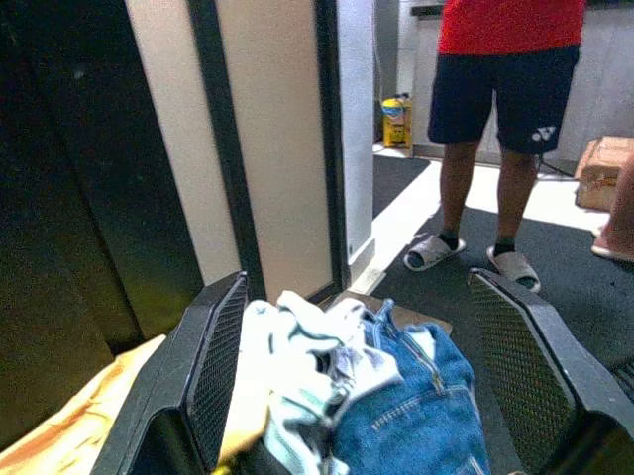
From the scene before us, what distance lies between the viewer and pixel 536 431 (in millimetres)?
77

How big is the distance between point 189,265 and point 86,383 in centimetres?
14.7

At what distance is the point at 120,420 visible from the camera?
65 millimetres

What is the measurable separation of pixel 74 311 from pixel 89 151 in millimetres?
136

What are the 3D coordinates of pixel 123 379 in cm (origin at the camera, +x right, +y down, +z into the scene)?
(-18.0, 13.4, 36.6)

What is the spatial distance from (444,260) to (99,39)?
3.996 feet

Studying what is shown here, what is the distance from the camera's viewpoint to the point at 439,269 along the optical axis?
1312 mm

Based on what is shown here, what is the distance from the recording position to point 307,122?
3.186 ft

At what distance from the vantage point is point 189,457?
7.2 centimetres

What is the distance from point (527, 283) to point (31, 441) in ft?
3.996

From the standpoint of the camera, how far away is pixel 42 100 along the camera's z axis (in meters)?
0.290

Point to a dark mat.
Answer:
(565, 287)

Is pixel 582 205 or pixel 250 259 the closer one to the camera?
pixel 250 259

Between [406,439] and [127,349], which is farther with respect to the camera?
[127,349]

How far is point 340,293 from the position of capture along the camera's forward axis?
125.9 centimetres

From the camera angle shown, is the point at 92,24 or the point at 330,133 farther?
the point at 330,133

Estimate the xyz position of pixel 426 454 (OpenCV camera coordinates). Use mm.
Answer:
(73, 150, 269)

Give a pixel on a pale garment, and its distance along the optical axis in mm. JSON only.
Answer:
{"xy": [298, 357], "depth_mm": 280}

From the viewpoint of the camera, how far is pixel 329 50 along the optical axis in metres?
0.946
